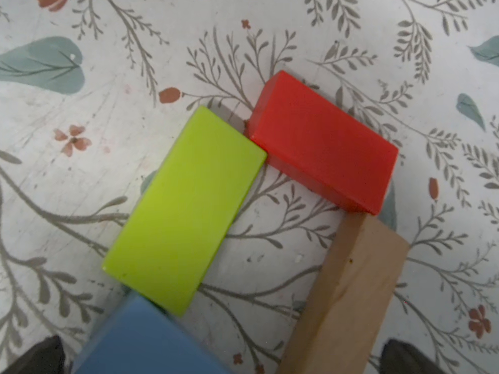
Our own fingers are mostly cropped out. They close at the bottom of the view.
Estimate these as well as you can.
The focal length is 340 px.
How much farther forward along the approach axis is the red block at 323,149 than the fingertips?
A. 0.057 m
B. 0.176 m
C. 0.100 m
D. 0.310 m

A. 0.057 m

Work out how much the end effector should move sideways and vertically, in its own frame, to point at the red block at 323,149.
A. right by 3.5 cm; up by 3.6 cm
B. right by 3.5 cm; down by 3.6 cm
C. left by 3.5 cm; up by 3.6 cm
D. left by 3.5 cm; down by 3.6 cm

A. right by 3.5 cm; up by 3.6 cm

